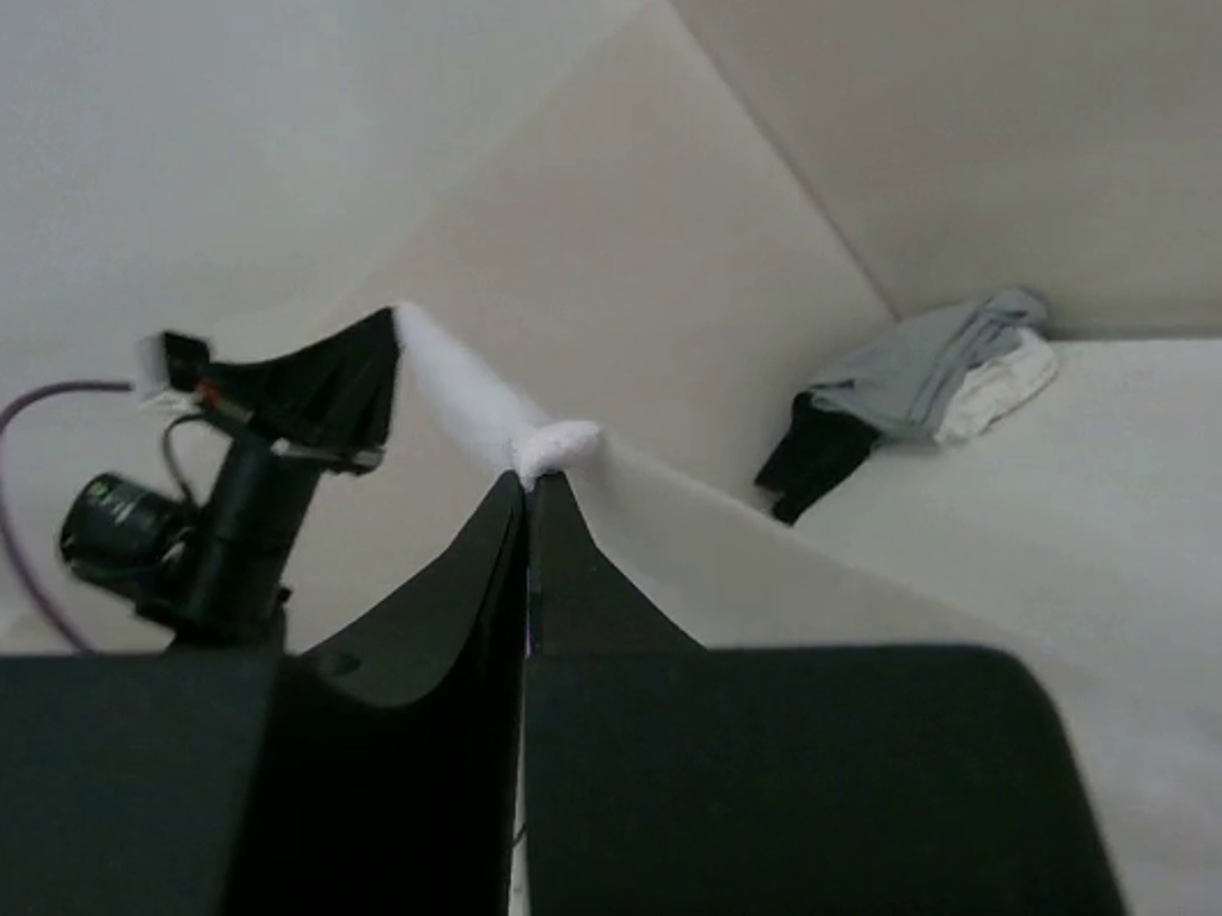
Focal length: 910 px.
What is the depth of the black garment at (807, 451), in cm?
111.4
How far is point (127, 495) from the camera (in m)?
0.498
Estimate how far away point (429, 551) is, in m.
0.938
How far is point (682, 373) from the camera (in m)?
1.077
